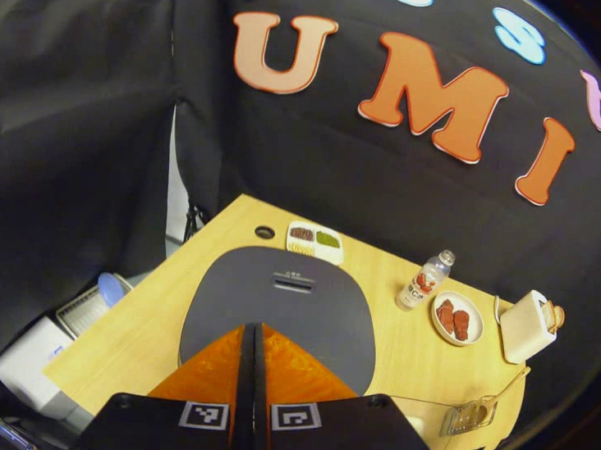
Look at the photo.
<question>depth of the bottle at <425, 279>
I need it in m. Round it. Leave out the unit.</question>
<answer>0.53</answer>
<question>How far away from the viewer does the wooden table at <137, 341> sit? I need it in m. Round it. Leave out the unit.</question>
<answer>0.31</answer>
<question>how far is the bottle at <425, 279> from the wooden table at <137, 341> in real life
I need it in m. Round it. Leave out the unit.</question>
<answer>0.58</answer>
